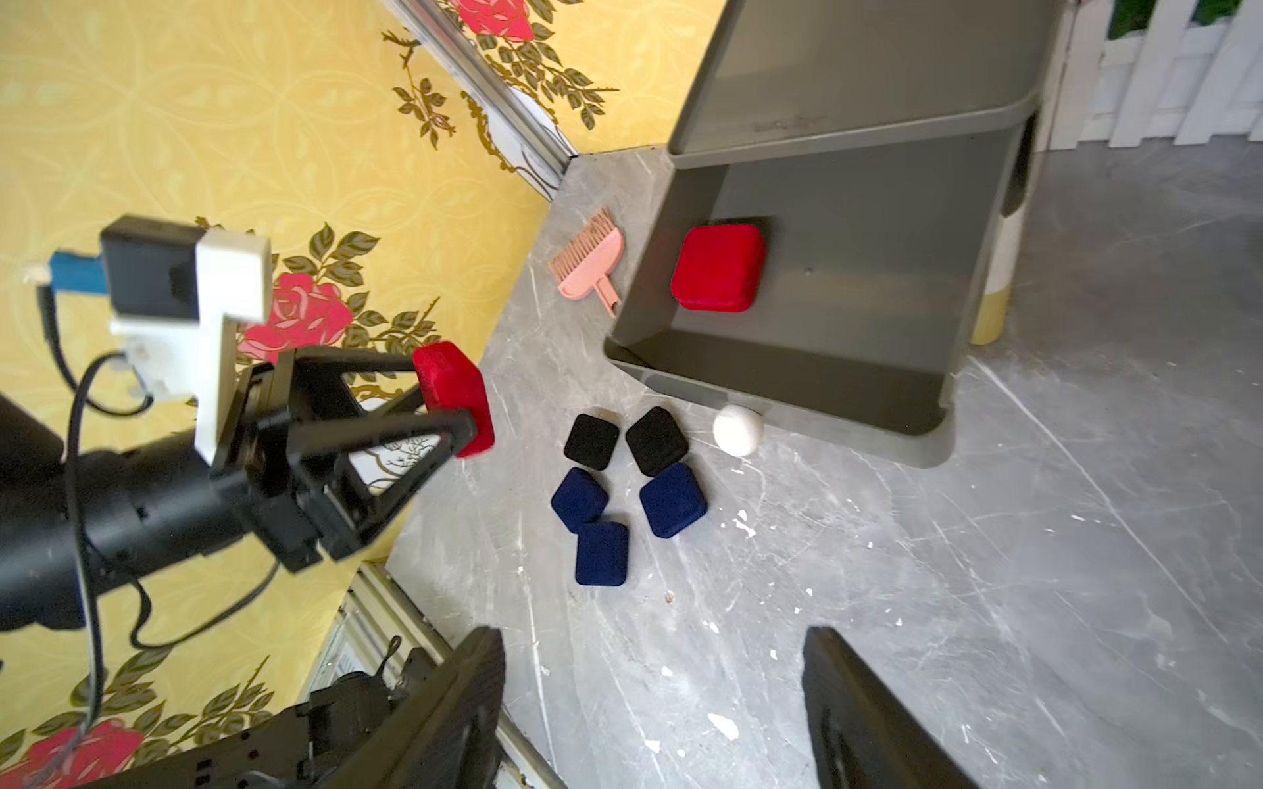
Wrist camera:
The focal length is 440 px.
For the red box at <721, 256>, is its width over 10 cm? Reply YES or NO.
NO.
